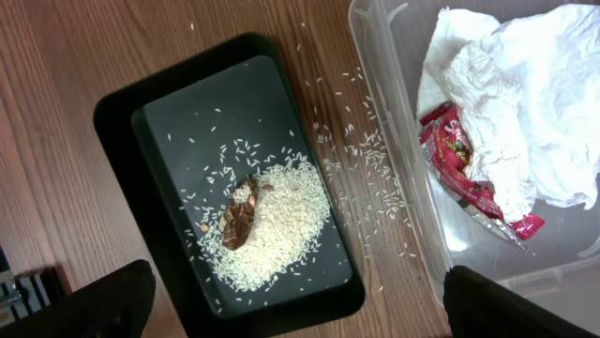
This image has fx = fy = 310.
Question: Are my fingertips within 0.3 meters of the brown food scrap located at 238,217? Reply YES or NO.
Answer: YES

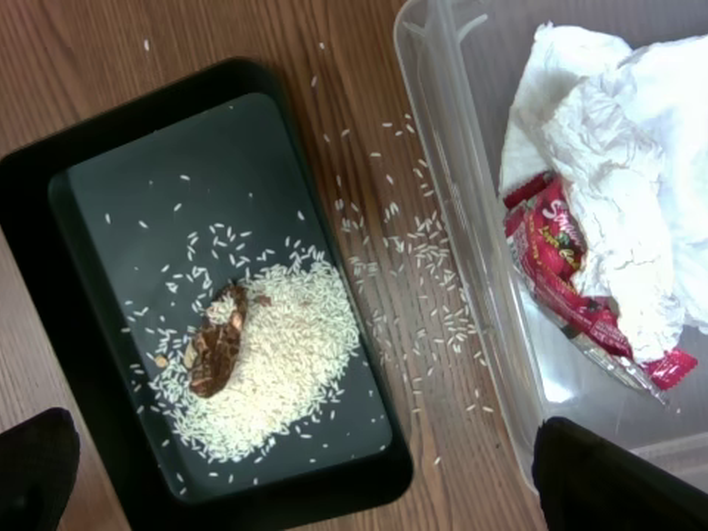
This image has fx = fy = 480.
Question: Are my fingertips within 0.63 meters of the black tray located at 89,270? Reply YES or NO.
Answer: YES

